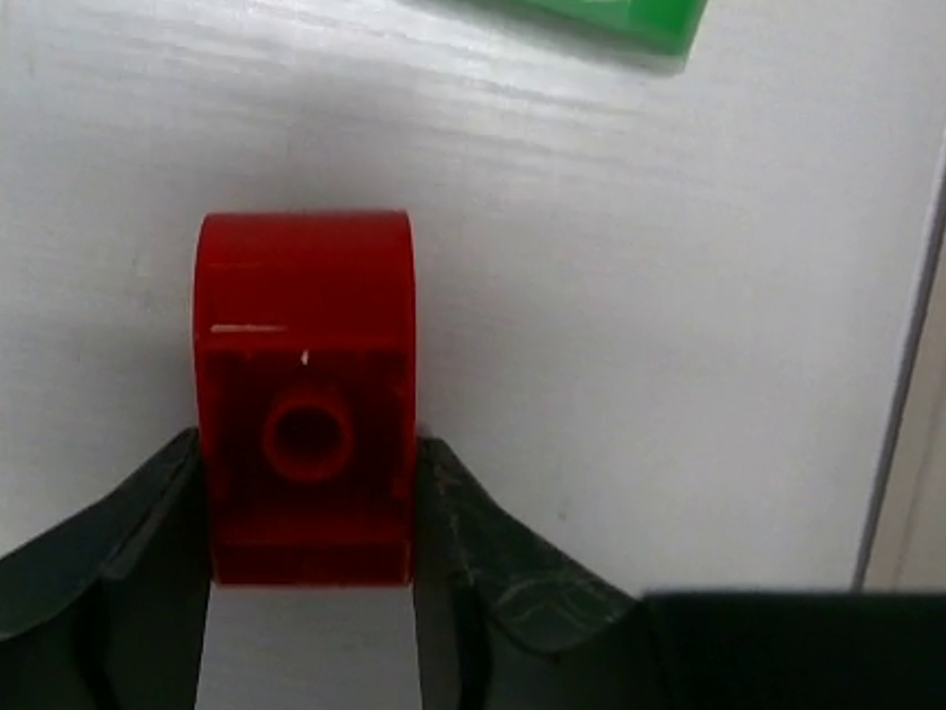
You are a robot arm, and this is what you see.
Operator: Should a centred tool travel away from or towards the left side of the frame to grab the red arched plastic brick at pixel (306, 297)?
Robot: towards
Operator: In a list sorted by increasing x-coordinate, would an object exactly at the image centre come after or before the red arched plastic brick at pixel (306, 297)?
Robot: after
